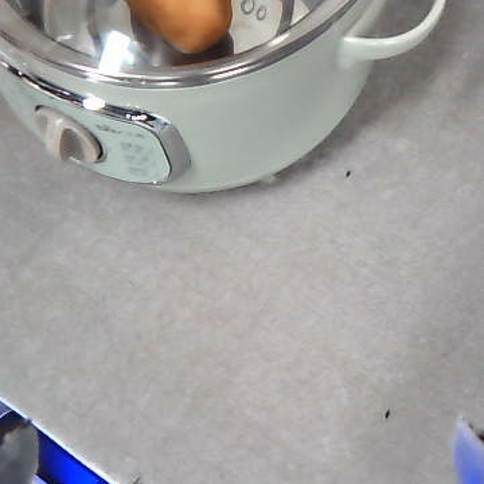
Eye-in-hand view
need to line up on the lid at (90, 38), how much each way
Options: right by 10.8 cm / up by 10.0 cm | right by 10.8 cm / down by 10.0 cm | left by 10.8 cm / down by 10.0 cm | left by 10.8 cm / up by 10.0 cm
left by 10.8 cm / up by 10.0 cm
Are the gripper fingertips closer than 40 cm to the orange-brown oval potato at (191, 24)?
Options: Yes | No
Yes
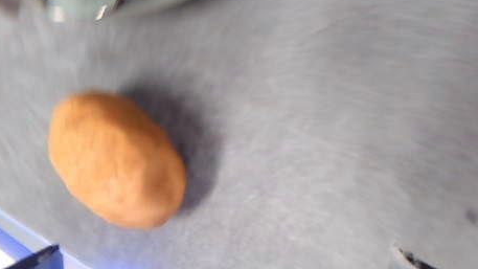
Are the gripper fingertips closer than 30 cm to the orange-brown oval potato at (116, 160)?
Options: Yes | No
Yes
